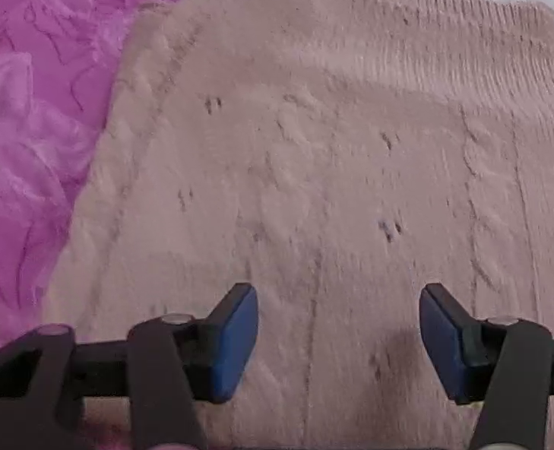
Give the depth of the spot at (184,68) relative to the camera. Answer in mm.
238 mm
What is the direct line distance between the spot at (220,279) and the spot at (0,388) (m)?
0.11 m
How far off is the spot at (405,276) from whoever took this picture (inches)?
8 in
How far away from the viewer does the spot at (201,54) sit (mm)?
242 mm
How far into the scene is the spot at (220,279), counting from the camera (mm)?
189 mm
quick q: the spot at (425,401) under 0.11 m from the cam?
nope
